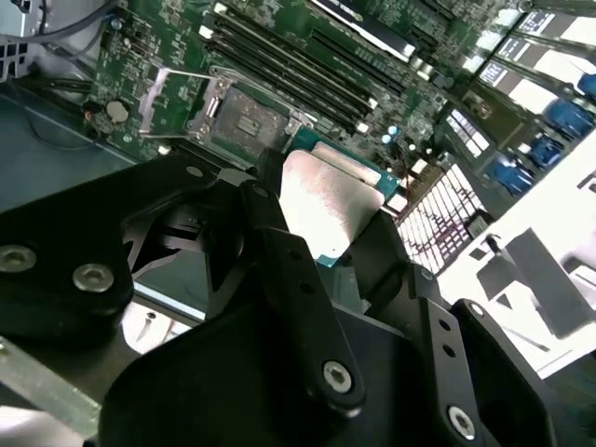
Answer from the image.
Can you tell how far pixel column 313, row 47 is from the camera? Approx. 302 mm
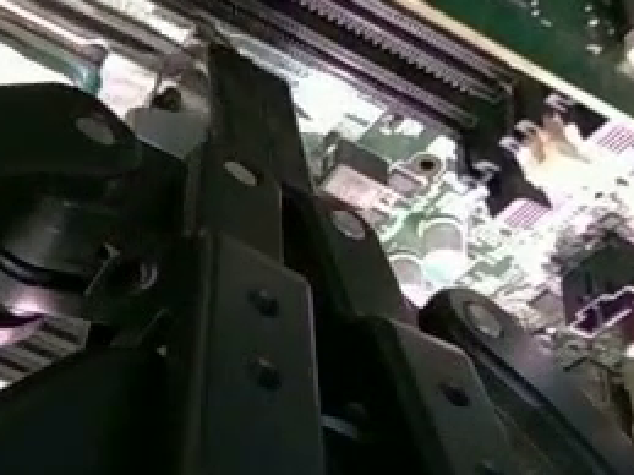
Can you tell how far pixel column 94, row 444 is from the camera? Approx. 78 mm
